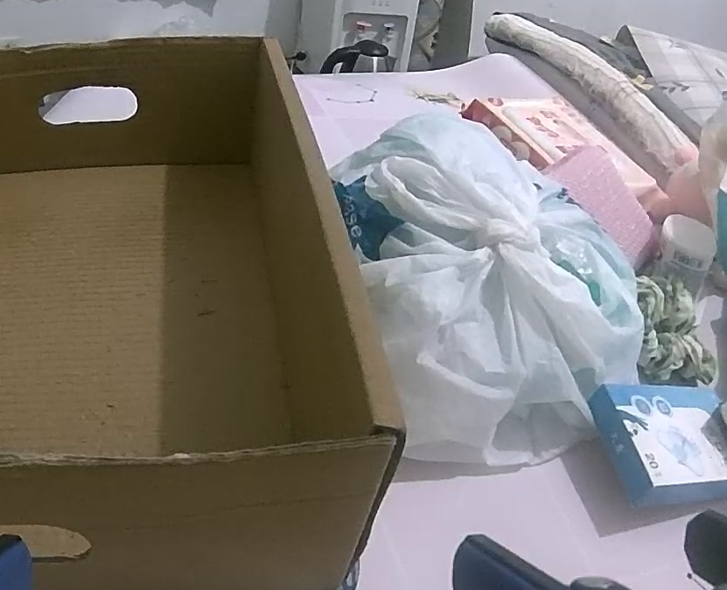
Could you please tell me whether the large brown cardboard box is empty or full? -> It is empty
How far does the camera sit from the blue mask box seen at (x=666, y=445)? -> 33.7 cm
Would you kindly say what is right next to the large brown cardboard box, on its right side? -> A knotted white plastic bag
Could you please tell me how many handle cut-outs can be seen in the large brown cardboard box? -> Two handle cut-outs can be seen.
